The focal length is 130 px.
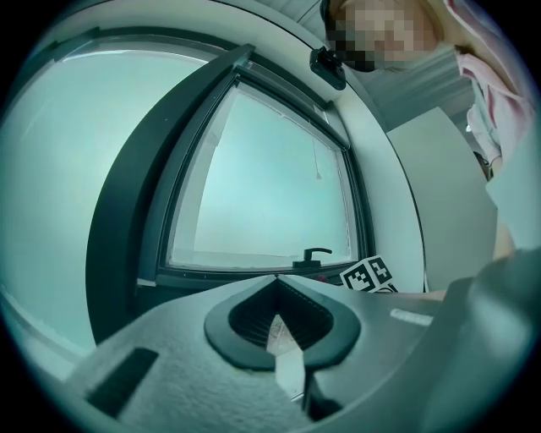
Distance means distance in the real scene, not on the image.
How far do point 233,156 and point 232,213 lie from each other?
0.607 ft

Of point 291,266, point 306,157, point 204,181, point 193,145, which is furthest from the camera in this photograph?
point 306,157

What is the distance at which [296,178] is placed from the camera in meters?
0.509

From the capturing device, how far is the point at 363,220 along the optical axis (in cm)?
61.2

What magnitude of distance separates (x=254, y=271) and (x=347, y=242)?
1.814 ft

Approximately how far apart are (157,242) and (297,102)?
768 mm

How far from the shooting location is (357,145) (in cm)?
76.6

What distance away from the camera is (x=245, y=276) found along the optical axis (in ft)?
0.830

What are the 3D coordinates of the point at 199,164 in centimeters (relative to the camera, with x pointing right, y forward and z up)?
(-20.6, 30.9, 13.8)

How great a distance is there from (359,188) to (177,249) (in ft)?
2.920

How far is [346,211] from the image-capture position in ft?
2.253

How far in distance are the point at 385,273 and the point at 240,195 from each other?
39.4 cm

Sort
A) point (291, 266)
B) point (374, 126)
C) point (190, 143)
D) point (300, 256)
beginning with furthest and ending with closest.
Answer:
point (374, 126)
point (300, 256)
point (291, 266)
point (190, 143)

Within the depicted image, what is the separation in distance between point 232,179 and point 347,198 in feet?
2.164

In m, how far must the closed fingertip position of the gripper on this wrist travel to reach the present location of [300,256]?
0.333

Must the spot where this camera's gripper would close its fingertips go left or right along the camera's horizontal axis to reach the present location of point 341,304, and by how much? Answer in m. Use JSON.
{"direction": "right", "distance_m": 0.030}

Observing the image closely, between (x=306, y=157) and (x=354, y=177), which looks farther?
(x=354, y=177)

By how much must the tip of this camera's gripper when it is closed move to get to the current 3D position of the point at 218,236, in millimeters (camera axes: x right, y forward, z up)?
(-146, 191, 0)

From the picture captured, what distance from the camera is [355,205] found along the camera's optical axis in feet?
2.150

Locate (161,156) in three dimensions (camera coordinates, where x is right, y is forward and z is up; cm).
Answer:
(-20.7, 17.8, 10.8)

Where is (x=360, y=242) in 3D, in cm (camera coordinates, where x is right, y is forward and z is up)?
(45.5, 59.3, -14.6)

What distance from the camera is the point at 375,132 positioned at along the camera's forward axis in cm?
65.0

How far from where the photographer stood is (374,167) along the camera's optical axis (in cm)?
65.6

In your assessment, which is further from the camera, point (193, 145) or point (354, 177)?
point (354, 177)

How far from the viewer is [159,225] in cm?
17.1

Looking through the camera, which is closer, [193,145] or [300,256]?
[193,145]

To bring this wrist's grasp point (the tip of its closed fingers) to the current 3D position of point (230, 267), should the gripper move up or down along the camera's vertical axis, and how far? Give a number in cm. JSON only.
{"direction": "down", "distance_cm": 7.9}
